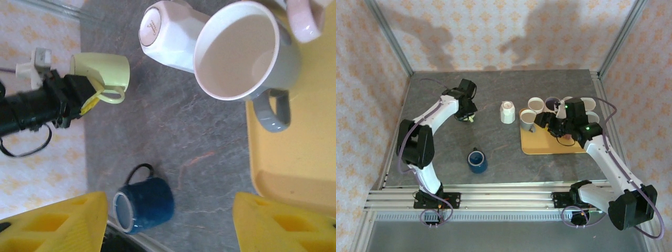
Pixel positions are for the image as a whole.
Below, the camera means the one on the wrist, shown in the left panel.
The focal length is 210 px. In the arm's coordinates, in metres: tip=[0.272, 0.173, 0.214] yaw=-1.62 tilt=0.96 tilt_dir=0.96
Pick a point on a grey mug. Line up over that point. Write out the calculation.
Grey mug: pixel (247, 52)
Where the gripper would land: (311, 157)
Offset right in the image ≈ -0.048 m
Offset up in the image ≈ 0.114 m
Image right, in the arm's axes = (cos(yaw), sin(yaw)) = (cos(-1.62), sin(-1.62)) = (-0.049, -0.999)
Image up, in the arm's axes = (-sin(yaw), cos(yaw)) = (0.999, -0.049)
Move = offset right × image right + offset up × image up = -0.048 × (-0.049, -0.999) + 0.114 × (0.999, -0.049) = (0.116, 0.042) m
New position = tip + move = (0.272, 0.173) + (0.116, 0.042) = (0.388, 0.215) m
Length of the move = √(0.116² + 0.042²) = 0.123 m
Lined up to begin with (within 0.02 m)? 0.123 ≥ 0.02, so no
